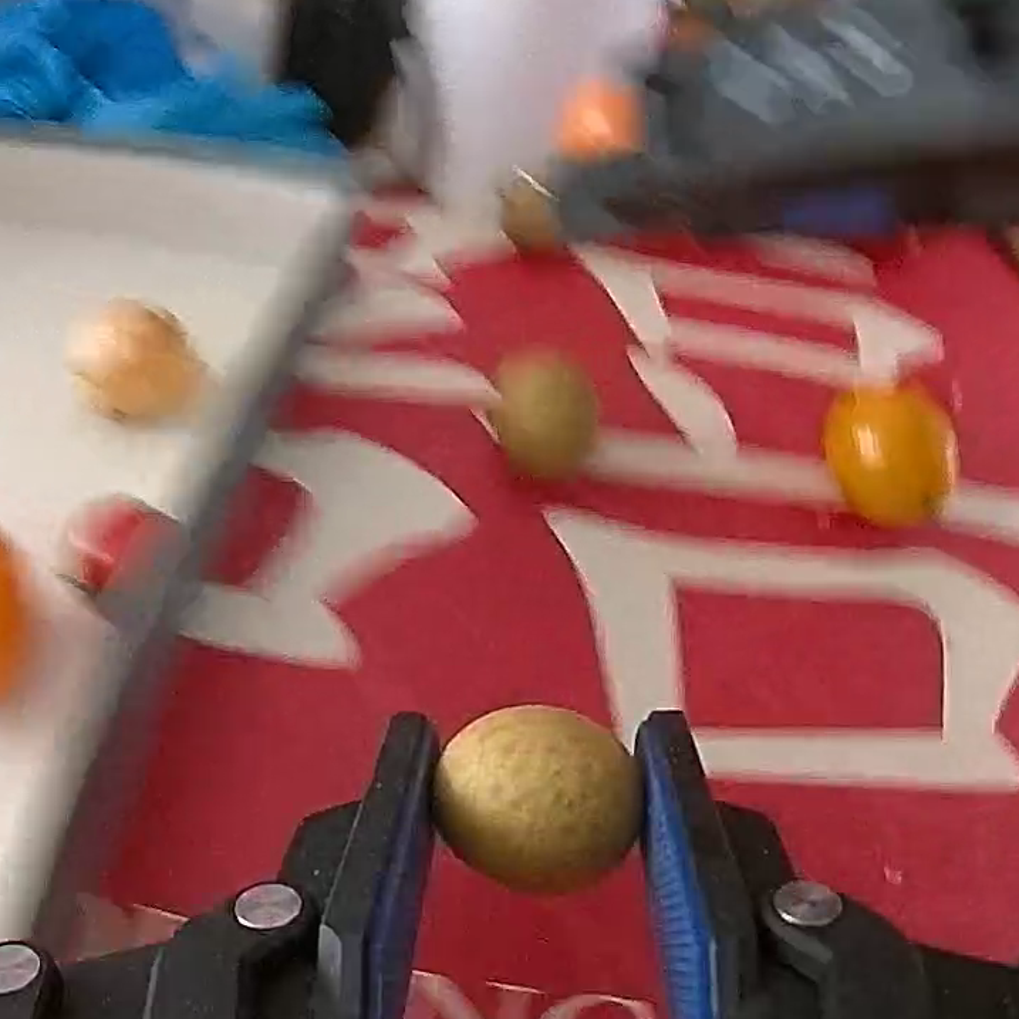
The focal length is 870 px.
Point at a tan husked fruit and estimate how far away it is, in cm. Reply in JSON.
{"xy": [535, 792], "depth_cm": 9.9}
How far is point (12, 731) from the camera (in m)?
0.136
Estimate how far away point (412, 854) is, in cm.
9.0
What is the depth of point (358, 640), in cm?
16.7
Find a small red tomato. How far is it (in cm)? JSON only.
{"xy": [108, 535], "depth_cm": 14.5}
